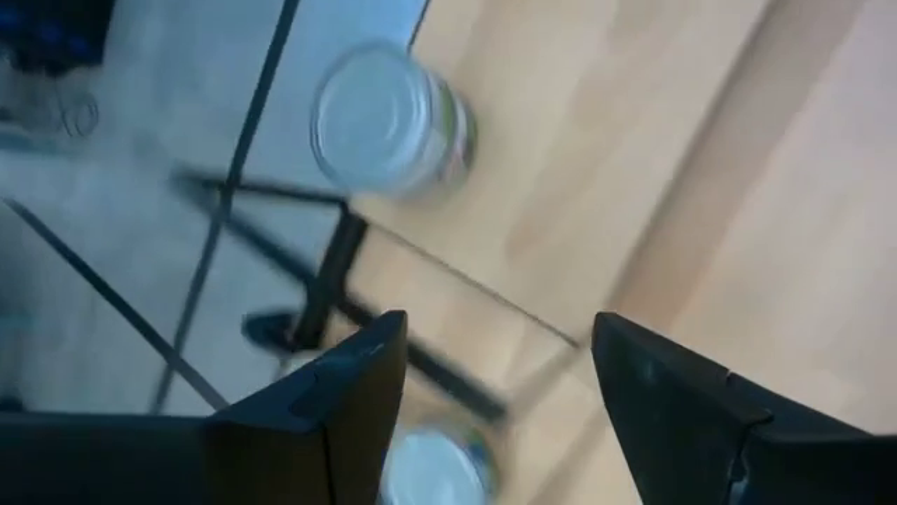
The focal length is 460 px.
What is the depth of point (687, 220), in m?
0.278
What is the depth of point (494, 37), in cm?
28.9
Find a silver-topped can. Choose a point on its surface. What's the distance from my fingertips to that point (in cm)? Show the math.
Where the fingertips would meet: at (494, 336), depth ≈ 11.0 cm
Silver-topped can: at (386, 119), depth ≈ 24.3 cm
Forward = object depth - fingertip depth = 24.3 - 11.0 = 13.3 cm
Right of the fingertips ≈ -4.6 cm
Down from the fingertips ≈ -9.3 cm
Total distance = √(forward² + right² + down²) = √(13.3² + (-4.6)² + (-9.3)²) = 16.9 cm
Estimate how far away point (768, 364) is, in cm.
25.9
